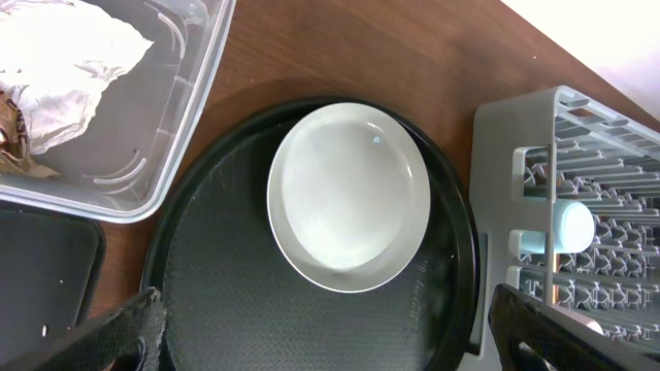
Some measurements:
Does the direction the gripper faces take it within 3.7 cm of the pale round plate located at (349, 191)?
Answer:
Nope
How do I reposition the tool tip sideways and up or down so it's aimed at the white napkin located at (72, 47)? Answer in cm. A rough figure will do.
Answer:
Left by 17 cm, then up by 6 cm
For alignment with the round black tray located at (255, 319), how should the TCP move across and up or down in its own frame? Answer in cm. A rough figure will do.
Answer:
Left by 7 cm, then down by 17 cm
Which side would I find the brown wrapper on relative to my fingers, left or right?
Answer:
Left
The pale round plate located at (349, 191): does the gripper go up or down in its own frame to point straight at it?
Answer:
Down
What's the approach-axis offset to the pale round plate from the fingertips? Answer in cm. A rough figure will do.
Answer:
24 cm
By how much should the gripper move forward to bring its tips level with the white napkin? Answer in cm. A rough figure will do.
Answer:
17 cm
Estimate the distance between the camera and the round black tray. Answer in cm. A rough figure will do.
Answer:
30 cm
